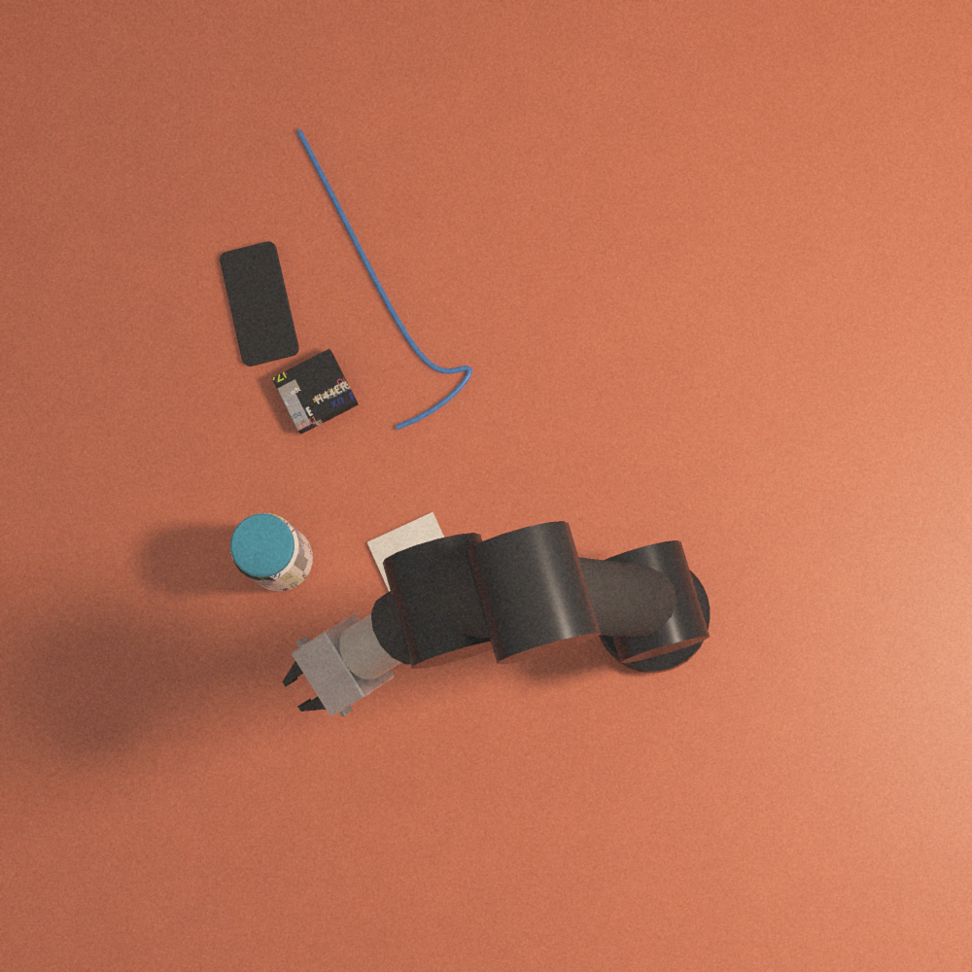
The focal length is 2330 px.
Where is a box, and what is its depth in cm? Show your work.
Pixel: (315, 391)
Edges: (286, 405), (344, 376)
Size in the image = √((344 − 286)² + (405 − 376)²) = 65 px
Actual size ≈ 7.6 cm
Depth = focal length × actual size ÷ size in the image = 2330 × 7.6 ÷ 65 = 272.4 cm
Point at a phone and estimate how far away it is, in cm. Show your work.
Pixel: (259, 303)
Edges: (246, 247), (272, 360)
Size in the image = √((272 − 246)² + (360 − 247)²) = 116 px
Actual size ≈ 14.2 cm
Depth = focal length × actual size ÷ size in the image = 2330 × 14.2 ÷ 116 = 285.2 cm
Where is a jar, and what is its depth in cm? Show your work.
Pixel: (271, 551)
Edges: (252, 580), (289, 524)
Size in the image = √((289 − 252)² + (580 − 524)²) = 67 px
Actual size ≈ 7.4 cm
Depth = focal length × actual size ÷ size in the image = 2330 × 7.4 ÷ 67 = 257.3 cm
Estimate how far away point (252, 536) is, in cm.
259.7
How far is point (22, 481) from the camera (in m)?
2.763
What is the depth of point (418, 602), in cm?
224.3
